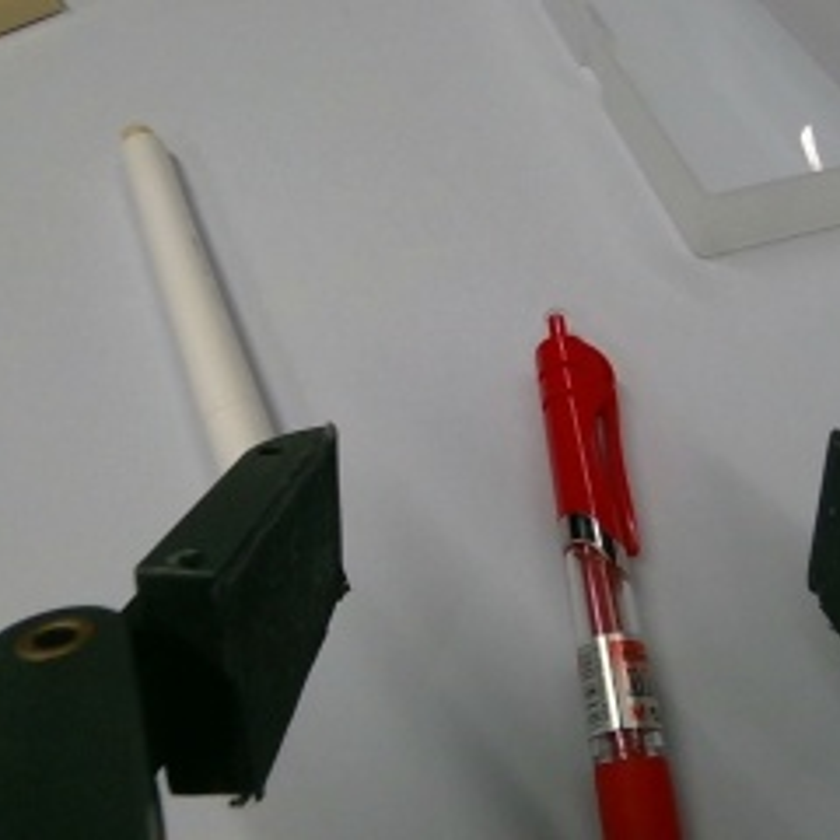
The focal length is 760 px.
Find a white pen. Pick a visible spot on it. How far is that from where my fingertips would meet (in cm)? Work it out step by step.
Where the fingertips would meet: at (563, 464), depth ~ 11.2 cm
White pen: at (194, 299), depth ~ 19.0 cm
Ahead = object depth - fingertip depth = 19.0 - 11.2 = 7.8 cm
Right of the fingertips ~ -8.6 cm
Down from the fingertips ~ -3.7 cm
Total distance = sqrt(ahead**2 + right**2 + down**2) = sqrt(7.8**2 + (-8.6)**2 + (-3.7)**2) = 12.2 cm
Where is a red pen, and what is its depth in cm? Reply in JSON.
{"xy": [596, 526], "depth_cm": 14.1}
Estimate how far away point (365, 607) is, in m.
0.145
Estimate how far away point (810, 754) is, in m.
0.124
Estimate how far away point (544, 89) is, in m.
0.236
